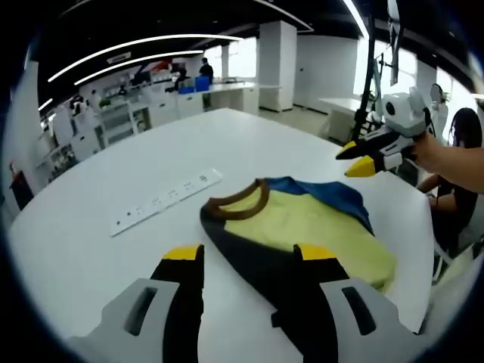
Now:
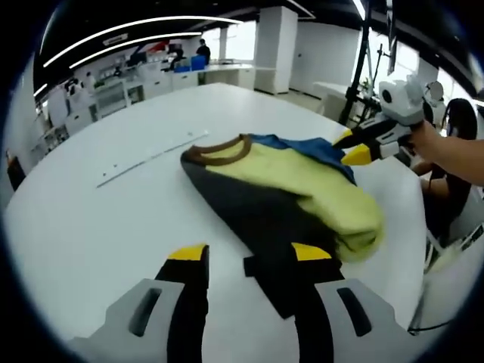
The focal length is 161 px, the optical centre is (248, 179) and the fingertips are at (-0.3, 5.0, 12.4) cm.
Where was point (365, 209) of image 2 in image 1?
[379, 261]
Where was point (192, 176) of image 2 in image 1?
[216, 240]
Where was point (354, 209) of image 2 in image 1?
[369, 262]
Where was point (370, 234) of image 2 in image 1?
[381, 282]
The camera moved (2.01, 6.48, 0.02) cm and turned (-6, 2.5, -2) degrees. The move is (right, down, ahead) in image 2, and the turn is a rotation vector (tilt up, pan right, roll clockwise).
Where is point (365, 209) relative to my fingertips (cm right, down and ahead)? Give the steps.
In image 1: (379, 261)
Lens distortion: too large to triangulate
Estimated depth ≈ 16.4 cm
Right of the camera ≈ 15.0 cm
Down from the camera ≈ 3.9 cm
From the fingertips = (right, down, depth) - fingertips = (15.0, 3.9, 16.4) - (-0.3, 5.0, 12.4) = (15.3, -1.1, 4.0) cm
Between the fingers? no
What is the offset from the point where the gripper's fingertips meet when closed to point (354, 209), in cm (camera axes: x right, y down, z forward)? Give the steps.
In image 1: (369, 262)
Lens distortion: too large to triangulate
Estimated depth ≈ 16.5 cm
Right of the camera ≈ 13.0 cm
Down from the camera ≈ 3.8 cm
From the fingertips = (right, down, depth) - fingertips = (13.0, 3.8, 16.5) - (-0.3, 5.0, 12.4) = (13.3, -1.2, 4.1) cm
Between the fingers? no
